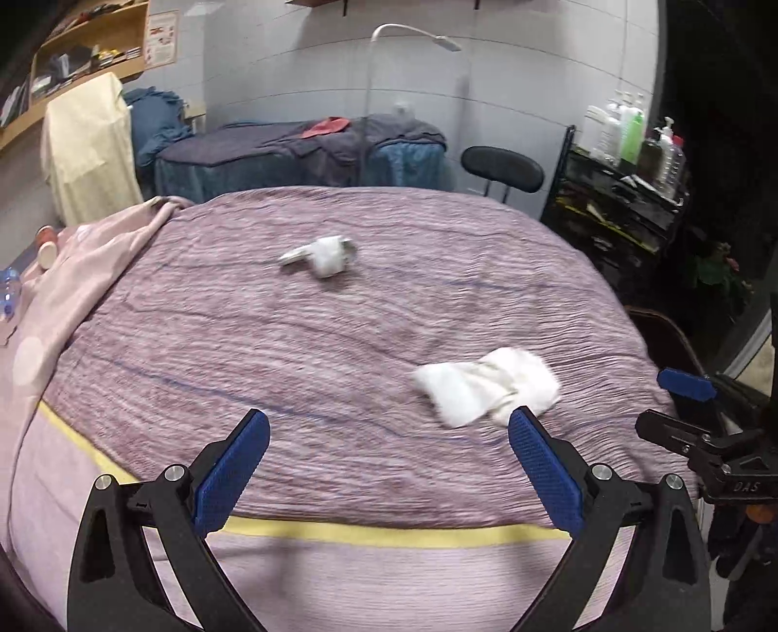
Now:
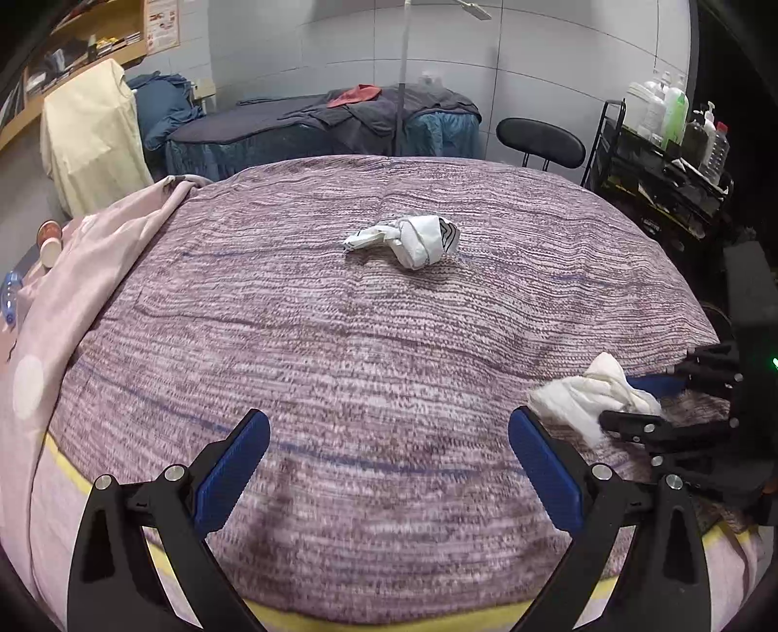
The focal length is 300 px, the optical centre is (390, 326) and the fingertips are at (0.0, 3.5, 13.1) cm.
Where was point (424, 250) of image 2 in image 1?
[328, 263]
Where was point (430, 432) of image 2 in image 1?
[311, 387]
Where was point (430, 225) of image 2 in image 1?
[333, 243]
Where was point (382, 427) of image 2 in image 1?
[277, 380]
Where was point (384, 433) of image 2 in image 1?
[277, 384]
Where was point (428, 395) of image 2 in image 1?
[314, 362]
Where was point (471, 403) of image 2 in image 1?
[350, 371]
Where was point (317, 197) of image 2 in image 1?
[270, 223]
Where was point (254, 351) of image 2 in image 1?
[206, 333]
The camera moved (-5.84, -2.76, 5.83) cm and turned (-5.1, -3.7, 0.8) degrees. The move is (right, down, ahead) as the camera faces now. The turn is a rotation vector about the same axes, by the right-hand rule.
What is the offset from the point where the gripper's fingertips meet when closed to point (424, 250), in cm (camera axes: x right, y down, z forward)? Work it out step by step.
In image 1: (328, 263)
Lens distortion: small
Corrected for the turn = (328, 263) rotated by (5.1, 3.7, -0.8) degrees = (346, 236)
Disparity in x = 346 - 424 = -78 px
Pixels from centre = 346 - 390 = -44 px
Depth = (focal length · move right - pixels from centre · move ahead) / disparity = (300 · (-5.84) - (-44) · 5.83) / (-78) = (-1752 - (-256.52)) / (-78) = -1495.48 / (-78) = 19.2 cm
Right of the camera ≈ 2.2 cm
Down from the camera ≈ -5.0 cm
Offset = (right, down, depth) - fingertips = (2.2, -5.0, 19.2) - (0.0, 3.5, 13.1) = (2.2, -8.5, 6.1) cm
Between the fingers? no
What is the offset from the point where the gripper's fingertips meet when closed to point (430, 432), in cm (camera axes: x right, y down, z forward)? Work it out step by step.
In image 1: (311, 387)
Lens distortion: small
Corrected for the turn = (311, 387) rotated by (5.1, 3.7, -0.8) degrees = (333, 360)
Disparity in x = 333 - 430 = -97 px
Pixels from centre = 333 - 390 = -57 px
Depth = (focal length · move right - pixels from centre · move ahead) / disparity = (300 · (-5.84) - (-57) · 5.83) / (-97) = (-1752 - (-332.31)) / (-97) = -1419.69 / (-97) = 14.6 cm
Right of the camera ≈ 2.1 cm
Down from the camera ≈ 5.4 cm
Offset = (right, down, depth) - fingertips = (2.1, 5.4, 14.6) - (0.0, 3.5, 13.1) = (2.1, 1.9, 1.5) cm
Between the fingers? no
